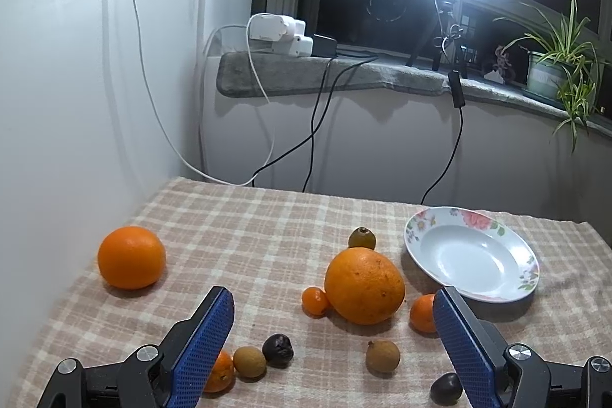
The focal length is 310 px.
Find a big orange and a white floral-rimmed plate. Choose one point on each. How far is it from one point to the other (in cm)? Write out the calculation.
Big orange: pixel (365, 286), depth ≈ 24.6 cm
White floral-rimmed plate: pixel (472, 260), depth ≈ 35.2 cm
Gap across the image ≈ 14.7 cm
Depth gap = 35.2 - 24.6 = 10.6 cm
Distance = √(gap across the image² + depth gap²) = √(14.7² + 10.6²) = 18.1 cm
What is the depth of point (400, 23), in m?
1.138
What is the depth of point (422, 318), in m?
0.255
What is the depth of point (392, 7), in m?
1.101
